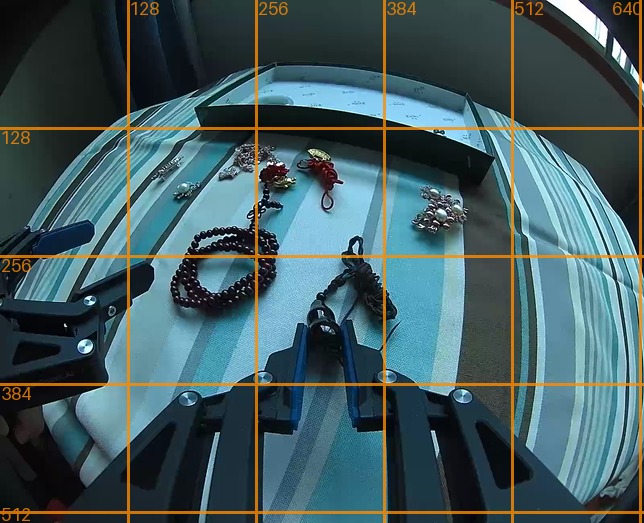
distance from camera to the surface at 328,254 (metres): 0.156
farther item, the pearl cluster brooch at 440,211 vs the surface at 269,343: pearl cluster brooch at 440,211
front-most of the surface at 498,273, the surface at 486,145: surface at 498,273
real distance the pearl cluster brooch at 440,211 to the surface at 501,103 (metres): 0.765
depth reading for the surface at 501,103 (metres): 0.498
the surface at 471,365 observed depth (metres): 0.118
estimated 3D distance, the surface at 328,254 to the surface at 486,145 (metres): 0.199
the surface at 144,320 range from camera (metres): 0.130
